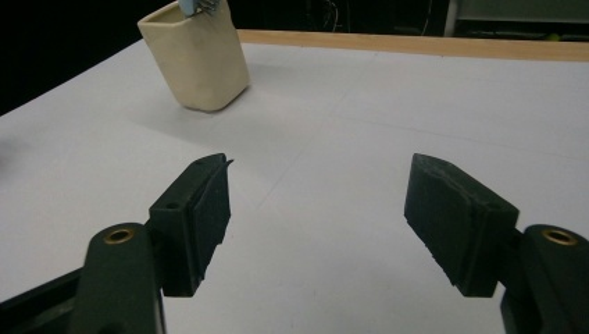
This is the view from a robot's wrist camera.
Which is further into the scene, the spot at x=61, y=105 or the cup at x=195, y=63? spot at x=61, y=105
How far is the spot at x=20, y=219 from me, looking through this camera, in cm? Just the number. 29.1
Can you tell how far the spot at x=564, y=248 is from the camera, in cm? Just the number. 6.1
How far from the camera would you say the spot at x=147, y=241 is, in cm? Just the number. 6.6
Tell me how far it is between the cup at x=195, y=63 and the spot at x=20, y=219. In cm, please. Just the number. 22.8
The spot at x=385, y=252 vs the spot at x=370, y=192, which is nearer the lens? spot at x=385, y=252
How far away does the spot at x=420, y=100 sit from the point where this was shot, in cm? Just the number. 31.0
